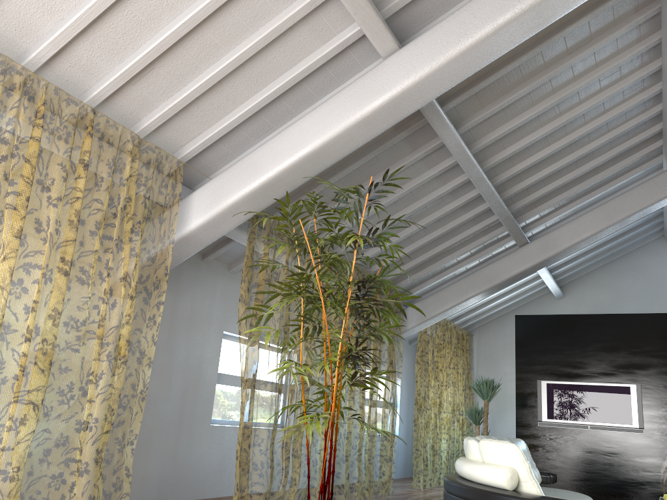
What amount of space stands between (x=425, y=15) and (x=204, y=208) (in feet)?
6.92

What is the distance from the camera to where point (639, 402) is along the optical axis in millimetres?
7719

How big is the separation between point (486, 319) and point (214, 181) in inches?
298

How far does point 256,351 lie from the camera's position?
17321mm

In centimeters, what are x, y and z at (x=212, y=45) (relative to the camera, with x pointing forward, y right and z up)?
(370, -78, 131)

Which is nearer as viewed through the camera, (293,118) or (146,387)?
(293,118)

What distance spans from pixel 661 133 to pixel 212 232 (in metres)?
5.40

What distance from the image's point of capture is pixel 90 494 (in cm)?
693

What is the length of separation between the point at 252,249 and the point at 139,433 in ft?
28.4

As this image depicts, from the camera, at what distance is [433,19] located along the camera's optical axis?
4.12 m

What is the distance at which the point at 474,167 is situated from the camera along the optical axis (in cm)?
550

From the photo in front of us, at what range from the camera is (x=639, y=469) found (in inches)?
297

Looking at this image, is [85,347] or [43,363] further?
[43,363]

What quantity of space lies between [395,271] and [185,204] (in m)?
3.73

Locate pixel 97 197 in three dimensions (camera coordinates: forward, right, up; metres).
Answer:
(9.22, -3.77, 0.84)

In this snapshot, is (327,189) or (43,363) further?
(43,363)

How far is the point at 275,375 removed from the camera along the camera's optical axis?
318 inches

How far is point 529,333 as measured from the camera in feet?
28.5

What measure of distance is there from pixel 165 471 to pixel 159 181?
5.07 metres

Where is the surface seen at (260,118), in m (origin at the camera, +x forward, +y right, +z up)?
(4.40, -0.56, 1.00)

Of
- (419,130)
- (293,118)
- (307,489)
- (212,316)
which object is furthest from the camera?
(307,489)

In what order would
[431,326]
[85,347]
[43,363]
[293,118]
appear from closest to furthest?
1. [293,118]
2. [85,347]
3. [43,363]
4. [431,326]

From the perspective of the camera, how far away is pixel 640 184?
7036mm
